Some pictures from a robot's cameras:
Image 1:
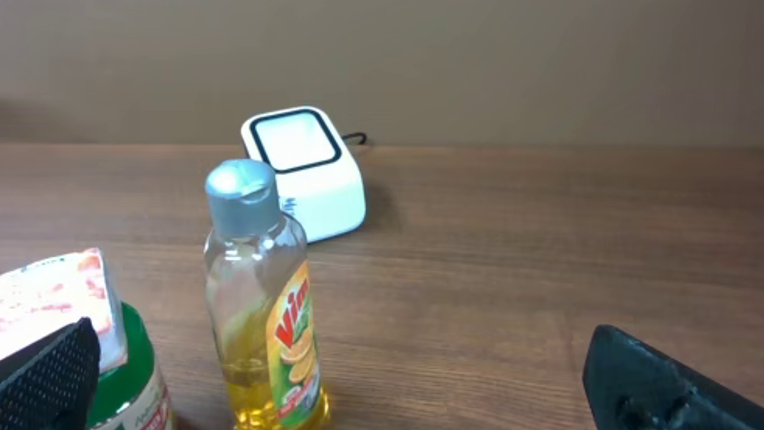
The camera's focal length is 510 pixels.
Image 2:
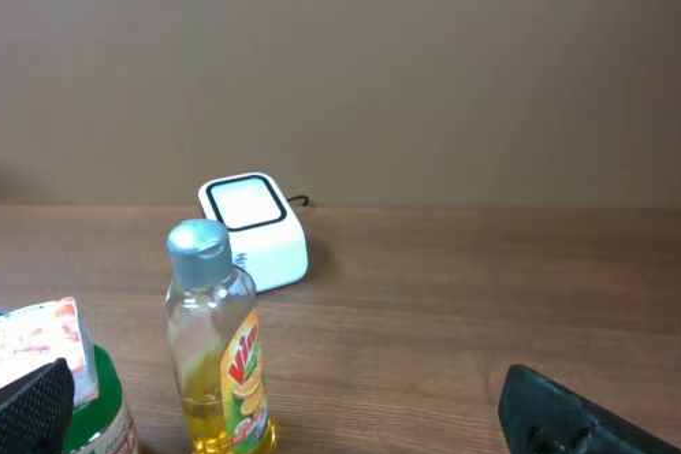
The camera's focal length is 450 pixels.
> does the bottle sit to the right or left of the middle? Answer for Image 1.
Left
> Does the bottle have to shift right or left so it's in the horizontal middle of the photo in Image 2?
Right
